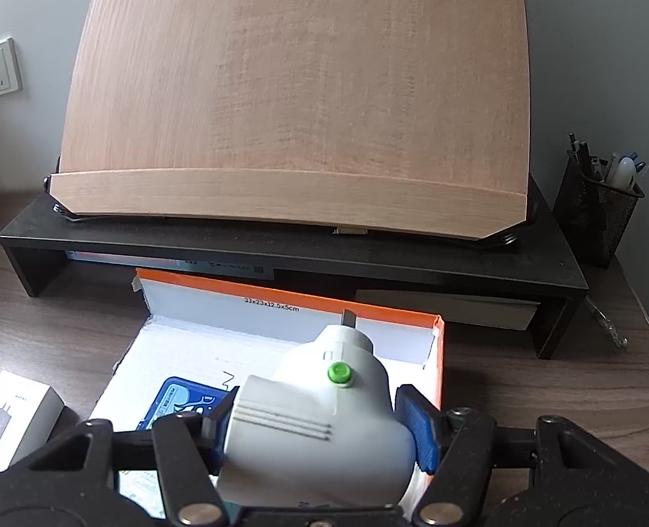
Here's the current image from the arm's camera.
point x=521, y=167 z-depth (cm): 26.8
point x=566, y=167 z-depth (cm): 40.2
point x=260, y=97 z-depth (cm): 28.6
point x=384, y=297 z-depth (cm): 29.5
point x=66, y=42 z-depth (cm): 38.4
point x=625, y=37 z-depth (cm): 29.6
